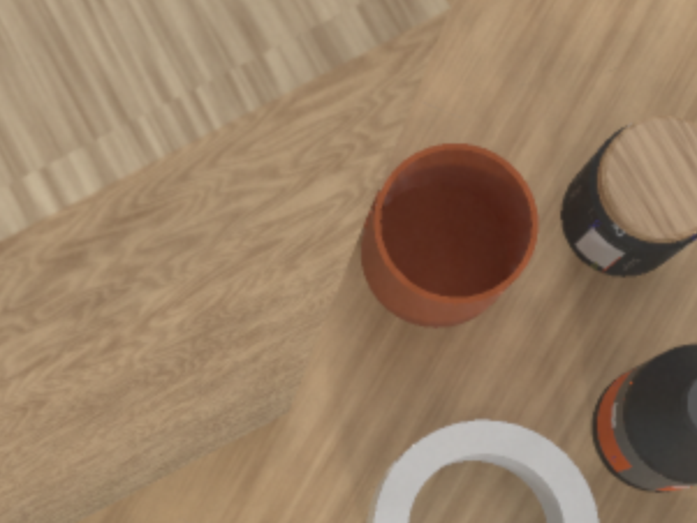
Q1. I need the actual distance from the mug at (448, 234) to the jar at (644, 195), not the on-screen one.
A1. 12.7 centimetres

Q2. Need depth of the jar at (644, 195) from the camera.
A2. 93.1 centimetres

Q3. The point at (107, 313) is how far from the camera?
A3. 42.4 centimetres

Q4. Tell me how far into the scene the mug at (448, 234) sits, measured from the camera.
A4. 102.4 centimetres

